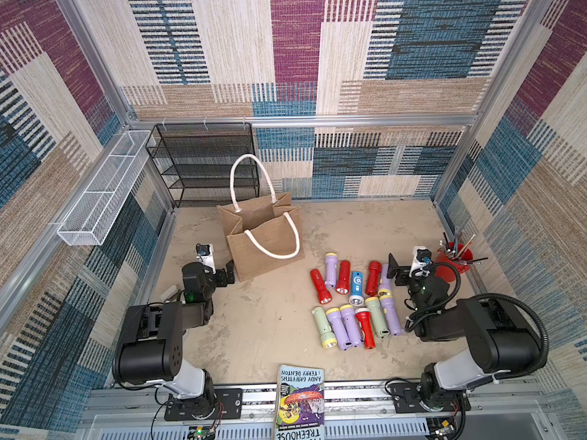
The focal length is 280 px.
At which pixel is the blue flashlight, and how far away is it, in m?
(356, 299), 0.910 m
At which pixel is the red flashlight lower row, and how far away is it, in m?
(363, 314), 0.871 m
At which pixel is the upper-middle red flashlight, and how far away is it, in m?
(342, 287), 0.944 m
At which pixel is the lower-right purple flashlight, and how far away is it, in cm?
(348, 312), 87.9 cm
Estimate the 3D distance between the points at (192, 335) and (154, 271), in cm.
31.6
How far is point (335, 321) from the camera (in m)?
0.86
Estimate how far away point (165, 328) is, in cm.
47.9
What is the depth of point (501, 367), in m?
0.46
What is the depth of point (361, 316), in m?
0.87
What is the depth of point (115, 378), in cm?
44.4
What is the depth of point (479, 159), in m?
0.98
